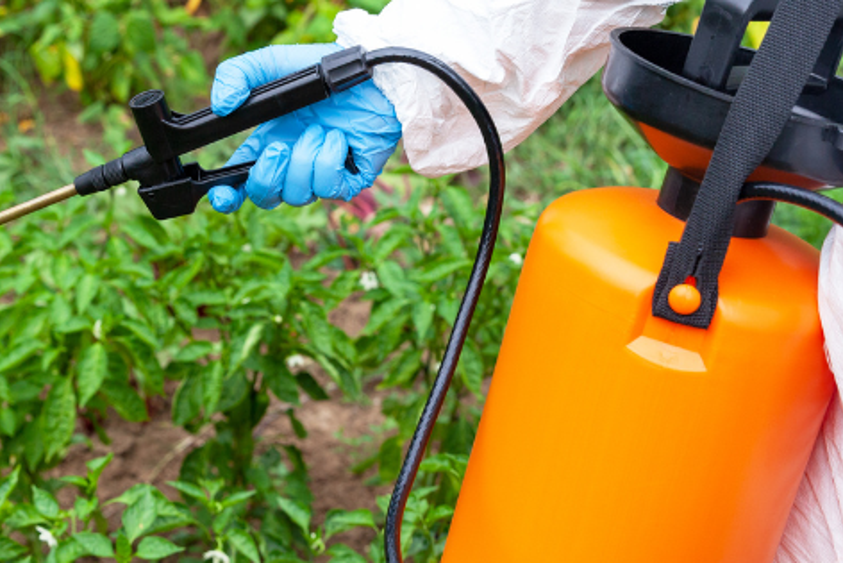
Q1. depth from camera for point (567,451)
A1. I'd estimate 0.876m.

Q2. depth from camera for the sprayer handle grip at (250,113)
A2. I'd estimate 0.919m.

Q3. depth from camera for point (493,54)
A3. I'd estimate 0.903m.

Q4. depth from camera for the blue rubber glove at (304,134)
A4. I'd estimate 0.971m.

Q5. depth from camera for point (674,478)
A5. I'd estimate 0.849m.

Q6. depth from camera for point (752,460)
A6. I'd estimate 0.845m.

